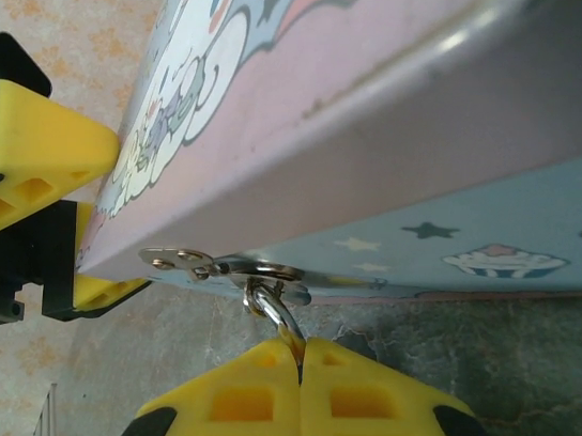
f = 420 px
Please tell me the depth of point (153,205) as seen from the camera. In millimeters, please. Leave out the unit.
73

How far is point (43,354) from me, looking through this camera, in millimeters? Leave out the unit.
651

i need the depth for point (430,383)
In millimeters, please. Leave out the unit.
102

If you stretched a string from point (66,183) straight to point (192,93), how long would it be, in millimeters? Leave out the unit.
87

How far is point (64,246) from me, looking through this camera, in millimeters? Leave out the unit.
216

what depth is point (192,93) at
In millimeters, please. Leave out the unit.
71

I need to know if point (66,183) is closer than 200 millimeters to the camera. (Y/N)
Y

